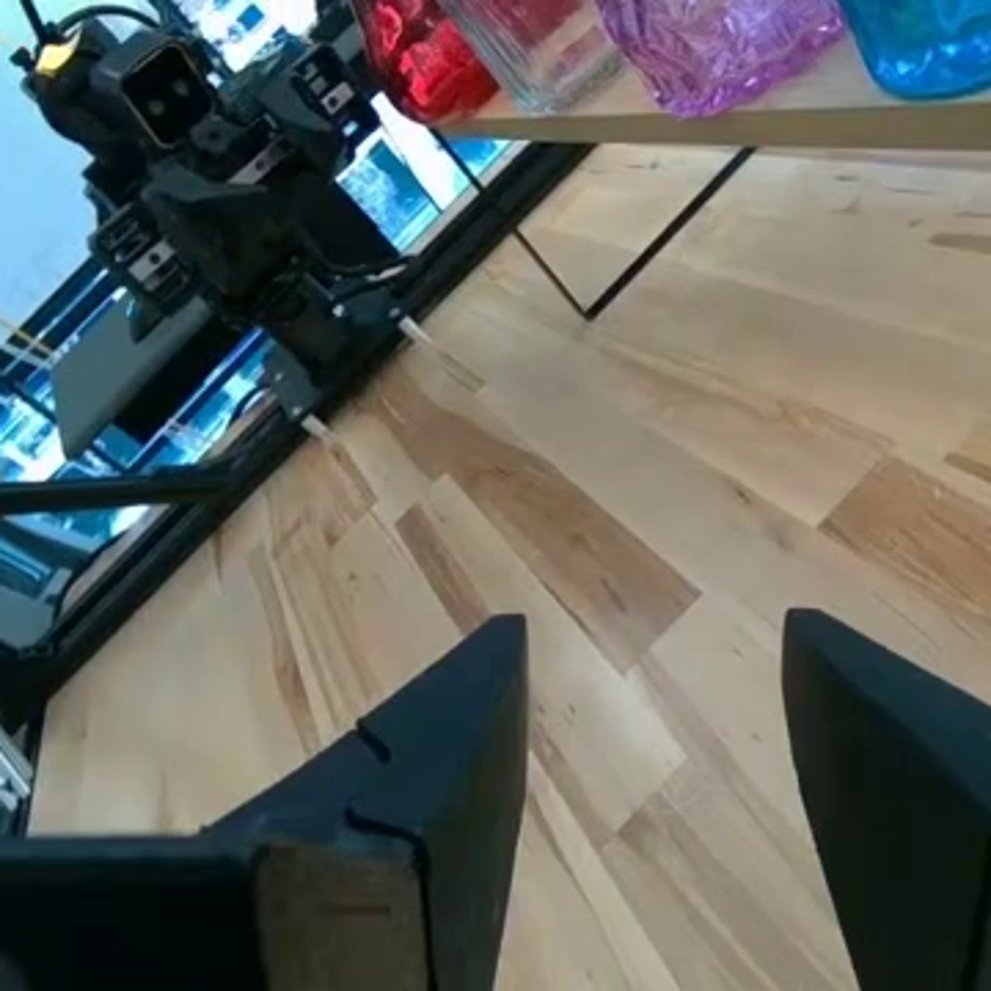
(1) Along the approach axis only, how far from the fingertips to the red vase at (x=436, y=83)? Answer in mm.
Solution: 369 mm.
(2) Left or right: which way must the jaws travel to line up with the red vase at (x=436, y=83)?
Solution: Left.
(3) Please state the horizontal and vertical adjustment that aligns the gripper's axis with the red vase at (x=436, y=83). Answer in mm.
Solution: Left: 77 mm / up: 91 mm.
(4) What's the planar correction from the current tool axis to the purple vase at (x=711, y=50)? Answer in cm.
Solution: Right: 2.3 cm / up: 8.2 cm.
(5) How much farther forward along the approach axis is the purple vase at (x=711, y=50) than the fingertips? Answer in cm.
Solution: 14.9 cm.
